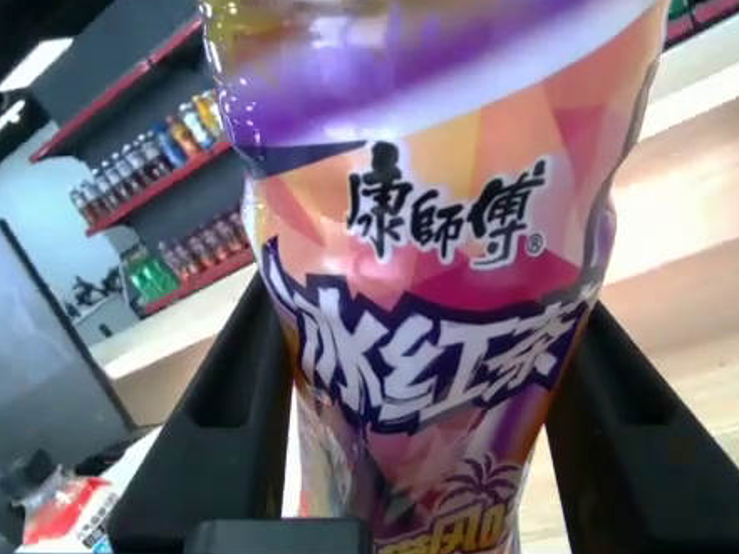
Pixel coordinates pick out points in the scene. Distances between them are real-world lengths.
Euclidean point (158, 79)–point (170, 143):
0.23 m
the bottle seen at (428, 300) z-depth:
0.07 m
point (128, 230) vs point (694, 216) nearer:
Point (694, 216)
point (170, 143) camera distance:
2.15 m
